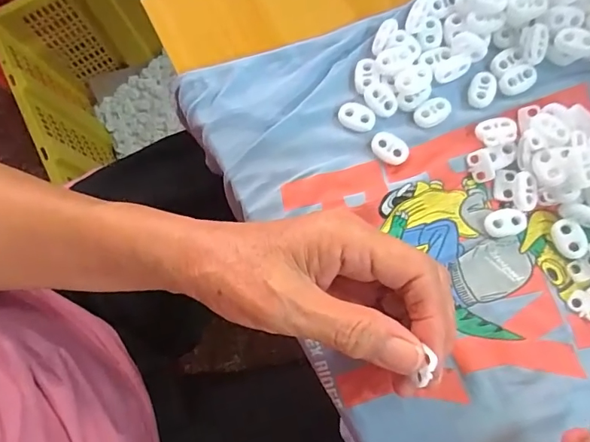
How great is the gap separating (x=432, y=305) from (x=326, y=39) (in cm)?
18.5

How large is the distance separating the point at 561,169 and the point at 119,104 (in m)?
0.776

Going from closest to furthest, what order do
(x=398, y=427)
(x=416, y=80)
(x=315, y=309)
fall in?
(x=315, y=309), (x=398, y=427), (x=416, y=80)

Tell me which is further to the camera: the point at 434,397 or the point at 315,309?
the point at 434,397

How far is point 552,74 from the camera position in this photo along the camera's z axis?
0.290 metres

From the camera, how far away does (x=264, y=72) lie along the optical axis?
30.3 centimetres

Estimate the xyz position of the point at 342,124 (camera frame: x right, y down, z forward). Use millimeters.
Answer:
(29, -59, 292)

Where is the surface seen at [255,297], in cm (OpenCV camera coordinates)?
(-1.8, 3.4, 20.8)

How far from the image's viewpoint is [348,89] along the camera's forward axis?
29.6 centimetres

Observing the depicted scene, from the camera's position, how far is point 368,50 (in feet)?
0.988

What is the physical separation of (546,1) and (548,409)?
0.229 m

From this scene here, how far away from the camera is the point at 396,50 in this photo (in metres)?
0.289

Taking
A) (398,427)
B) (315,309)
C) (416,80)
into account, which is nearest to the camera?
(315,309)

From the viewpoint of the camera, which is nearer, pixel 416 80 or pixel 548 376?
pixel 548 376

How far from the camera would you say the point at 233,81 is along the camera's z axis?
0.988 ft

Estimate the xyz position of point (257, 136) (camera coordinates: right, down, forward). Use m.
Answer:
(-0.023, -0.052, 0.293)

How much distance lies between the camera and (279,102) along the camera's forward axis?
297mm

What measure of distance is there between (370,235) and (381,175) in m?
0.082

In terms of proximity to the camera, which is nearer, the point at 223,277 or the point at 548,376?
the point at 223,277

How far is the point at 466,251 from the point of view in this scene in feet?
0.895

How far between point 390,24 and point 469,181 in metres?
0.105

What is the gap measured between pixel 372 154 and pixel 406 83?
0.148 ft

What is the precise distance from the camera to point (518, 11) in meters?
0.282
